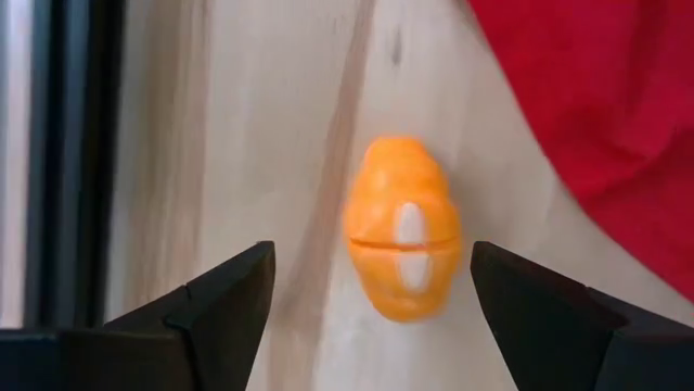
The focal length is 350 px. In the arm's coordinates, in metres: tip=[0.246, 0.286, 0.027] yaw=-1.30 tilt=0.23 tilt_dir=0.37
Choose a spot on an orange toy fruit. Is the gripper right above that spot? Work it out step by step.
Orange toy fruit: pixel (401, 222)
Where the gripper would land: (380, 253)
Offset right in the picture: about 0.007 m
Offset up in the picture: about 0.010 m
Picture right, in the arm's axes = (cos(yaw), sin(yaw)) = (cos(-1.30), sin(-1.30)) = (0.267, -0.964)
Picture up, in the arm's axes = (-sin(yaw), cos(yaw)) = (0.964, 0.267)
Move = offset right * picture right + offset up * picture up = 0.007 * (0.267, -0.964) + 0.010 * (0.964, 0.267) = (0.012, -0.004) m
Goal = tip + move = (0.246, 0.286) + (0.012, -0.004) = (0.258, 0.282) m
Distance to move = sqrt(0.012^2 + (-0.004)^2) = 0.013 m
Lined up (within 0.02 m)? 0.013 < 0.02, so yes
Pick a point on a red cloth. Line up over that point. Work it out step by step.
Red cloth: pixel (596, 54)
Where the gripper would land: (380, 253)
Offset right in the picture: about 0.079 m
Offset up in the picture: about 0.068 m
Picture right, in the arm's axes = (cos(yaw), sin(yaw)) = (cos(-1.30), sin(-1.30)) = (0.267, -0.964)
Picture up, in the arm's axes = (-sin(yaw), cos(yaw)) = (0.964, 0.267)
Move = offset right * picture right + offset up * picture up = 0.079 * (0.267, -0.964) + 0.068 * (0.964, 0.267) = (0.087, -0.058) m
Goal = tip + move = (0.246, 0.286) + (0.087, -0.058) = (0.333, 0.228) m
Distance to move = sqrt(0.087^2 + (-0.058)^2) = 0.105 m
Lined up to begin with (within 0.02 m)? 0.105 >= 0.02, so no
